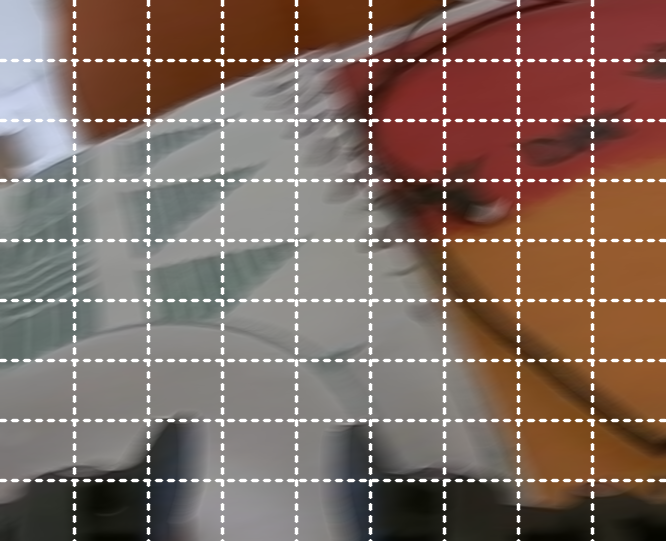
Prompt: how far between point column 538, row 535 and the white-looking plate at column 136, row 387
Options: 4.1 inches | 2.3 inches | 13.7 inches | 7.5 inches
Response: 7.5 inches

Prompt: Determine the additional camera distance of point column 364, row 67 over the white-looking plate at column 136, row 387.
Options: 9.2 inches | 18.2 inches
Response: 9.2 inches

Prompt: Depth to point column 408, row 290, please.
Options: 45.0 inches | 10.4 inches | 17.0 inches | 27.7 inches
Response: 10.4 inches

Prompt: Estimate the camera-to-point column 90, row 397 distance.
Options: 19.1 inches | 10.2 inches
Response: 10.2 inches

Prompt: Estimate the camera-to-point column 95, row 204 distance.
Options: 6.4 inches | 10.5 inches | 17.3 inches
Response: 17.3 inches

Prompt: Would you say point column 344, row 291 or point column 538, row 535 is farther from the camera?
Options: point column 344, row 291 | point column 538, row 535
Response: point column 344, row 291

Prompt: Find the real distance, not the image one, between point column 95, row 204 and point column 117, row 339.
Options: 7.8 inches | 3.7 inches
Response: 7.8 inches

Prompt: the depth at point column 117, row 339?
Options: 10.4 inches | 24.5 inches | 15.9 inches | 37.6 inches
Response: 10.4 inches

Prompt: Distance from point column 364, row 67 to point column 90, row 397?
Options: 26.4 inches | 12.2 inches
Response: 12.2 inches

